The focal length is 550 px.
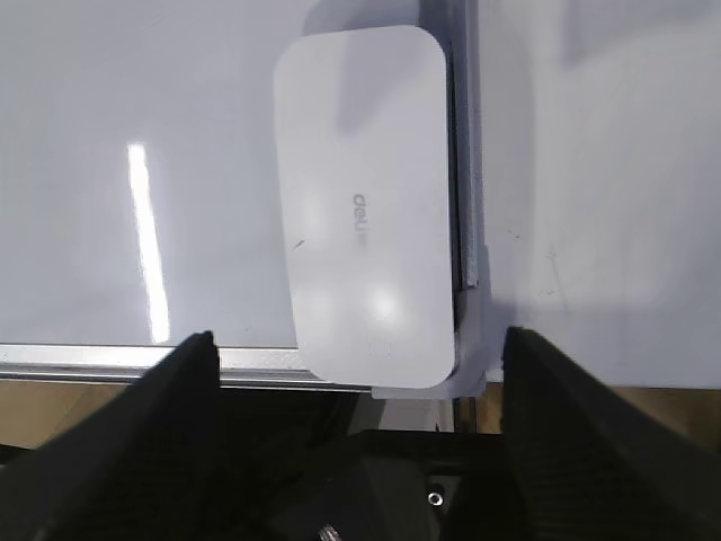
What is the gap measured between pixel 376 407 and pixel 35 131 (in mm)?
210

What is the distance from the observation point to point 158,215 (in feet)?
0.858

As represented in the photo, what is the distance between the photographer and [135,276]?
0.884 ft

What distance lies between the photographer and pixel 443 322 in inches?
8.17

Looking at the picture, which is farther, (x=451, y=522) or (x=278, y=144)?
(x=451, y=522)

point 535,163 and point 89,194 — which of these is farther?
point 89,194

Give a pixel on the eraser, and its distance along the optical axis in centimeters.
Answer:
(366, 203), 20.4 centimeters

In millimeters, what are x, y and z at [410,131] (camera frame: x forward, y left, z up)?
(198, -17, 43)

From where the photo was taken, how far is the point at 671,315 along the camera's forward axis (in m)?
0.233

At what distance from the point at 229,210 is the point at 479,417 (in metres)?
0.154

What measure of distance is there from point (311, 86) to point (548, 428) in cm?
15.2

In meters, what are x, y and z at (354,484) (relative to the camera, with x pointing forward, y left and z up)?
(0.276, 0.004, -0.116)

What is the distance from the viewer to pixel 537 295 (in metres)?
0.242

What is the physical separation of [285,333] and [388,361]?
0.066 metres

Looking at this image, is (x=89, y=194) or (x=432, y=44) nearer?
(x=432, y=44)

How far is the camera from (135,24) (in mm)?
244

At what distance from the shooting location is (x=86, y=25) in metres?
0.248

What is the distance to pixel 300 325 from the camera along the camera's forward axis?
0.219 meters
